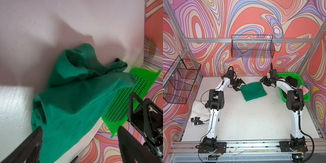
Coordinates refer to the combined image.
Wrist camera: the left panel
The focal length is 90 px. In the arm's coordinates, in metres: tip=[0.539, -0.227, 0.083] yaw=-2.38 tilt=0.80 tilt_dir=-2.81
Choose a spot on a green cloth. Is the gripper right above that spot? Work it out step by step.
Green cloth: at (76, 98)
Going straight down, the gripper lands at: (47, 93)
Offset right in the picture ≈ 0.018 m
Offset up in the picture ≈ 0.013 m, ignoring height (the point only appears below the landing spot because of the viewpoint)
Picture right, in the arm's axes = (cos(yaw), sin(yaw)) = (cos(-2.38), sin(-2.38)) = (-0.724, -0.690)
Picture up, in the arm's axes = (-sin(yaw), cos(yaw)) = (0.690, -0.724)
Move = offset right × picture right + offset up × picture up = 0.018 × (-0.724, -0.690) + 0.013 × (0.690, -0.724) = (-0.004, -0.022) m
New position = tip + move = (0.539, -0.227) + (-0.004, -0.022) = (0.535, -0.249) m
Length of the move = √((-0.004)² + (-0.022)²) = 0.022 m
Lined up (within 0.02 m)? 0.022 ≥ 0.02, so no
